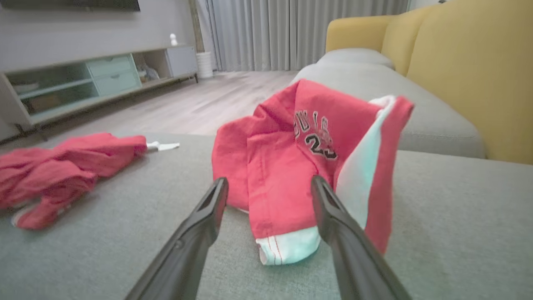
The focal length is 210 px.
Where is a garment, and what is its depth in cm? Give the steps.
Position in the image: (315, 131)
Edge pixels: (288, 263), (320, 84)
Apparent size = √((320 − 288)² + (263 − 84)²) = 182 px
Physical size ≈ 15.8 cm
Depth = focal length × physical size / apparent size = 210 × 15.8 / 182 = 18.2 cm
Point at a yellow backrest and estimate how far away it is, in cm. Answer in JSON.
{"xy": [471, 66], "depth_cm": 57.8}
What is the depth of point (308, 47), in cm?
313.8
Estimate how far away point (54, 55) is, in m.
1.58
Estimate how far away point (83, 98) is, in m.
1.75
